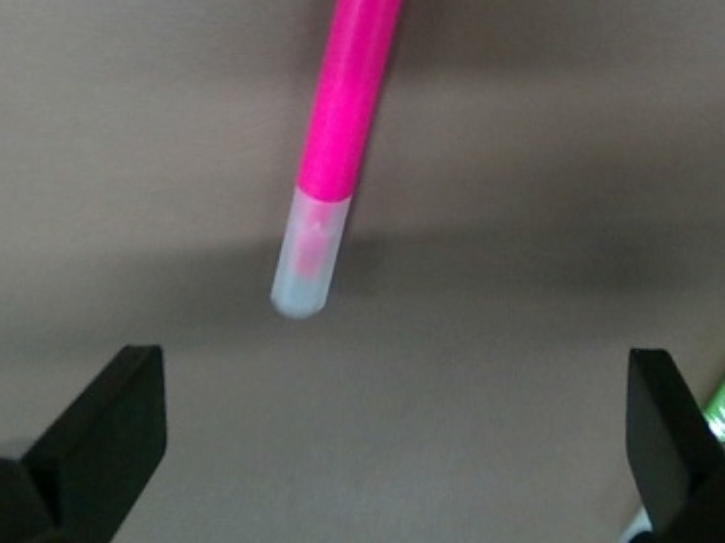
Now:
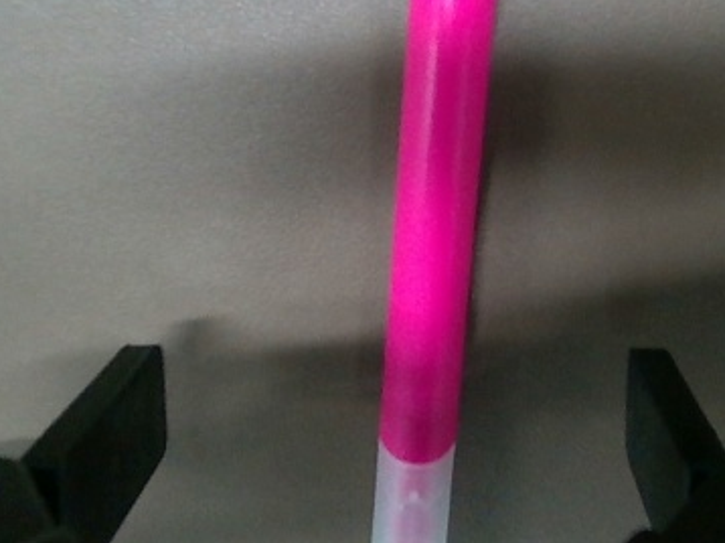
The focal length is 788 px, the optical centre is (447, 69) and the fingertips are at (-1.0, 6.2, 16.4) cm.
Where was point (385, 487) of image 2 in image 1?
[297, 218]
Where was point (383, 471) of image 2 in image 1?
[297, 206]
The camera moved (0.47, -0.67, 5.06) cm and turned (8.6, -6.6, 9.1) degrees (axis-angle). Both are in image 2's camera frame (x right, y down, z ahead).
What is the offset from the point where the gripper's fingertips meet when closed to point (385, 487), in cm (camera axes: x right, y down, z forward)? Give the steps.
Match in image 1: (297, 218)
Lens distortion: small
With the camera's turn undone = (297, 218) rotated by (-8.6, 6.6, -9.1) degrees = (420, 357)
Parallax in y = 357 - 487 = -130 px
Pixels from centre = 357 - 69 = 288 px
Depth = (focal length · move down - pixels from centre · move ahead) / parallax = (788 · (-0.67) - 288 · 5.06) / (-130) = (-527.96 - 1457.28) / (-130) = -1985.24 / (-130) = 15.3 cm
Right of the camera = (x - centre x) · depth / focal length = (385 - 447) · 15.3 / 788 = -1.2 cm
Down from the camera = (y - centre y) · depth / focal length = (487 - 69) · 15.3 / 788 = 8.1 cm
From the fingertips = (right, down, depth) - fingertips = (-1.2, 8.1, 15.3) - (-1.0, 6.2, 16.4) = (-0.2, 1.9, -1.1) cm
Between the fingers? no
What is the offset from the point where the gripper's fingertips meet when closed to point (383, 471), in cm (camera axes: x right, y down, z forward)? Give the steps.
Match in image 1: (297, 206)
Lens distortion: small
With the camera's turn undone = (297, 206) rotated by (-8.6, 6.6, -9.1) degrees = (419, 345)
Parallax in y = 345 - 471 = -126 px
Pixels from centre = 345 - 69 = 276 px
Depth = (focal length · move down - pixels from centre · move ahead) / parallax = (788 · (-0.67) - 276 · 5.06) / (-126) = (-527.96 - 1396.56) / (-126) = -1924.52 / (-126) = 15.3 cm
Right of the camera = (x - centre x) · depth / focal length = (383 - 447) · 15.3 / 788 = -1.2 cm
Down from the camera = (y - centre y) · depth / focal length = (471 - 69) · 15.3 / 788 = 7.8 cm
From the fingertips = (right, down, depth) - fingertips = (-1.2, 7.8, 15.3) - (-1.0, 6.2, 16.4) = (-0.2, 1.6, -1.1) cm
Between the fingers? maybe
